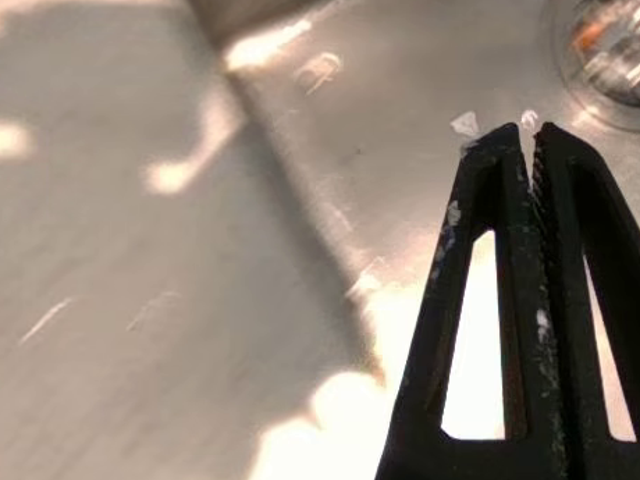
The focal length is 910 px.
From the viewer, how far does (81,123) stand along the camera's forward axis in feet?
0.968

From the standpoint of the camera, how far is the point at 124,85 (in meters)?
0.298

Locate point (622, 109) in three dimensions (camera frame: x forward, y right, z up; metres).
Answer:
(0.517, 0.180, 0.078)

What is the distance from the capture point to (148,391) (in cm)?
28.7

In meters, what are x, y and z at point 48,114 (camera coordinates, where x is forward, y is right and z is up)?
(0.295, -0.084, 0.040)

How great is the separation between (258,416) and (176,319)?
0.040 m

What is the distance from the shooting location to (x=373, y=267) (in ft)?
1.629

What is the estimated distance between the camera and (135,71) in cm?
29.9

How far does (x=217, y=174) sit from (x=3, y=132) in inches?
2.59

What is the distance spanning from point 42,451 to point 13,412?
1.4 centimetres

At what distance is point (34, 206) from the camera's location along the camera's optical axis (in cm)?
29.0

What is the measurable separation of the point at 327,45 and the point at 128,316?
10.40 inches

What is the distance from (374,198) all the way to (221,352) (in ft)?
0.787

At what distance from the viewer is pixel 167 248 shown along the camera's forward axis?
0.293 metres

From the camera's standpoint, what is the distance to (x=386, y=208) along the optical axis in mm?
511

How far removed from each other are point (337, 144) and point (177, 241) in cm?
24.2

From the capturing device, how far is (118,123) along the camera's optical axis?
0.296 meters

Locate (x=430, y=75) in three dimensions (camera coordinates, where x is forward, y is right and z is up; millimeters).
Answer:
(512, 63, 94)
